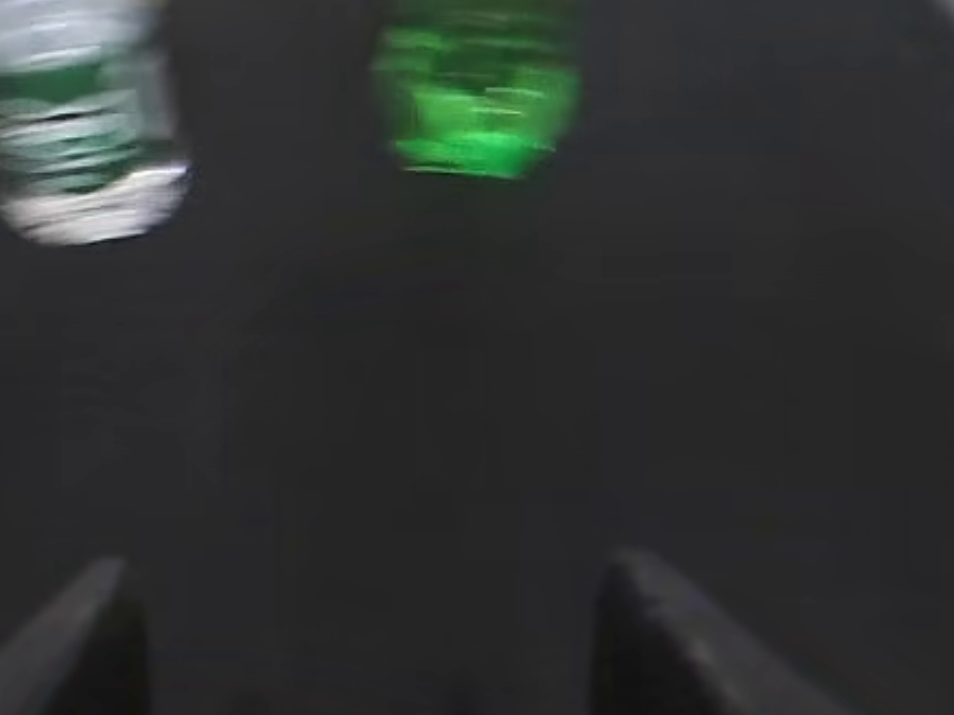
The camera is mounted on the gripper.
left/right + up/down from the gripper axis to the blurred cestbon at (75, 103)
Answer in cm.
8.8 centimetres left / 2.3 centimetres up

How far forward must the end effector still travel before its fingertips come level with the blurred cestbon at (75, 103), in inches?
9.7 inches

